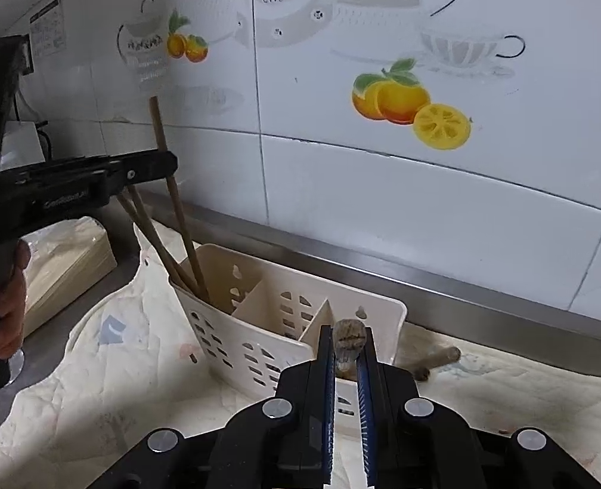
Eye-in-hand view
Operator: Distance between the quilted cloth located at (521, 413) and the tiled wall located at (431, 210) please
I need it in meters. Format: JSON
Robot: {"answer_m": 0.230}
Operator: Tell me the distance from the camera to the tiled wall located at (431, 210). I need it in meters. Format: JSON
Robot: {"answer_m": 0.305}
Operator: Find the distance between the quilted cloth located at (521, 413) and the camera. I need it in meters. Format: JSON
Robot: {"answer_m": 0.295}
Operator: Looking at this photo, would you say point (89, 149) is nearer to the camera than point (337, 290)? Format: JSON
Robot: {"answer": false}
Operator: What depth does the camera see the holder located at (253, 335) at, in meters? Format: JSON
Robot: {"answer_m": 0.266}
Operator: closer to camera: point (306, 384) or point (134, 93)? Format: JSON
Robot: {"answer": "point (306, 384)"}
